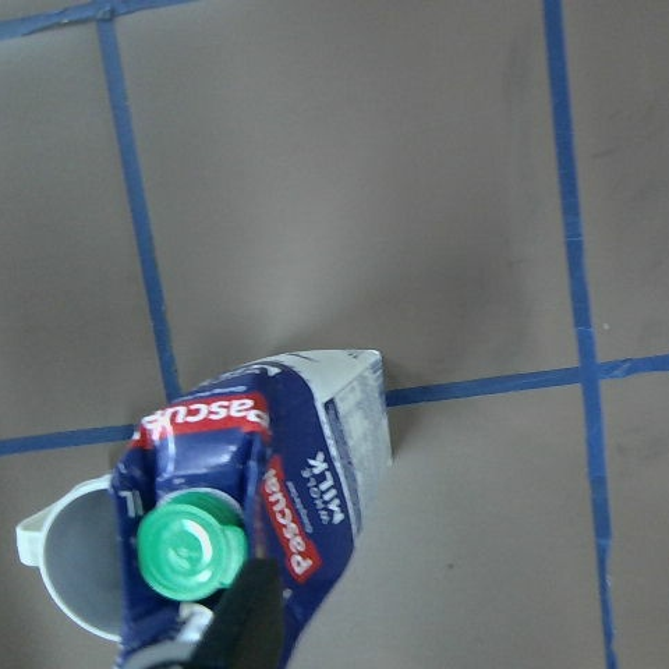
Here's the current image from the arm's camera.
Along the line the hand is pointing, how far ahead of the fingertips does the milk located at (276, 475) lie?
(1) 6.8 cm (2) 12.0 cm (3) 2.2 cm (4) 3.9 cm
1

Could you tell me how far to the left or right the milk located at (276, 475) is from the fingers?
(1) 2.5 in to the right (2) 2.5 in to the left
2

